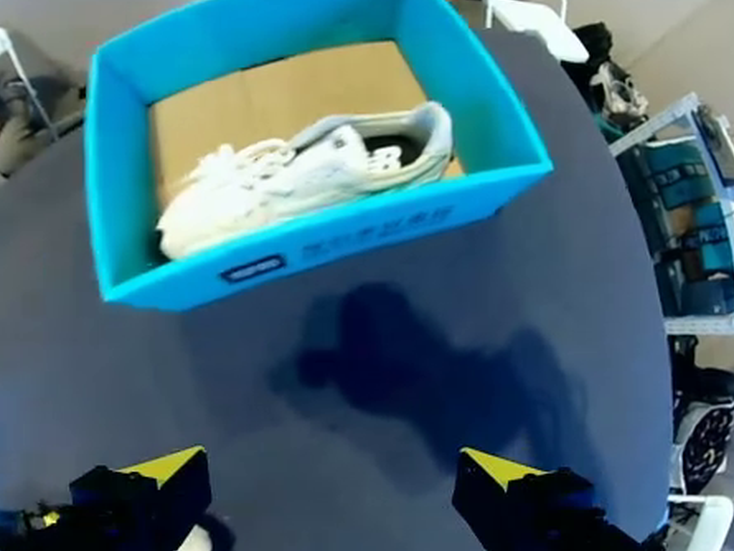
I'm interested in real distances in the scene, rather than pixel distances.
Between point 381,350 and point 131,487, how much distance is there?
0.31 m

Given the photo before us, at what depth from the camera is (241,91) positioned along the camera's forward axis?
382 mm

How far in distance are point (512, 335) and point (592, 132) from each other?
0.39m

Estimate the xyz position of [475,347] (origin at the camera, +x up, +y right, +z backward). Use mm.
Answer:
(-77, 123, -369)

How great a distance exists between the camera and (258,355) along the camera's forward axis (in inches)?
13.33

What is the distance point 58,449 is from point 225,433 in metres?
0.27

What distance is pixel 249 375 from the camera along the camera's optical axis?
1.096ft

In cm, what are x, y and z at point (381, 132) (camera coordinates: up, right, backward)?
(14.4, 1.7, -32.9)

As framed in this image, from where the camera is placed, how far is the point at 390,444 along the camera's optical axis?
1.116 ft

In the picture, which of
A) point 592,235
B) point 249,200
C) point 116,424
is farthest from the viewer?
point 592,235

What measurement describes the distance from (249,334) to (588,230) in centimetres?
46.1

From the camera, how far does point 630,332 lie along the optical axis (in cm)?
40.7

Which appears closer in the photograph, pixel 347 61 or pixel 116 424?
pixel 116 424

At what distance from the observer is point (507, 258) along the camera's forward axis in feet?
1.29

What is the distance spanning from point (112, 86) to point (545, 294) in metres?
0.56

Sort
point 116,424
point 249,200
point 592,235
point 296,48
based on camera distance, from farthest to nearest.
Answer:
point 592,235 → point 296,48 → point 116,424 → point 249,200

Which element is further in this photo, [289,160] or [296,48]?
[296,48]

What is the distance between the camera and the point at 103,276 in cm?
20.0

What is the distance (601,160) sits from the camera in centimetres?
45.0

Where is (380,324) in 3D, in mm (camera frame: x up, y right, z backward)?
(-50, 14, -360)

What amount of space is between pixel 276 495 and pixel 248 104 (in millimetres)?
464

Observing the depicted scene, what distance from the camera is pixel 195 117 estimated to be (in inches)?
14.51

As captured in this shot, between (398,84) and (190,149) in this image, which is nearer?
(190,149)
